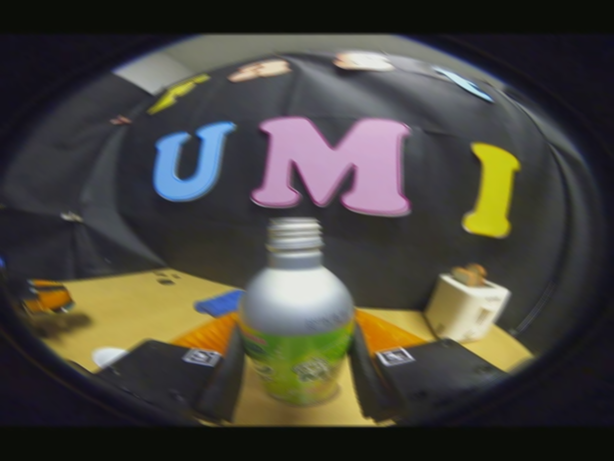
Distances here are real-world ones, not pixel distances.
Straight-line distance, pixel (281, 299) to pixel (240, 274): 529 millimeters.
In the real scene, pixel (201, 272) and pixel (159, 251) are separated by 189 millimeters, point to point.
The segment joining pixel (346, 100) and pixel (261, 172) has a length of 349 millimeters.
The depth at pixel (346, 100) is 468 millimeters.
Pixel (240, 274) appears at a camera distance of 574 millimeters.
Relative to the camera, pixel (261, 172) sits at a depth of 523 millimeters.
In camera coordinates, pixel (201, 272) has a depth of 595 millimeters.
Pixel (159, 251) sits 579 millimeters from the camera.
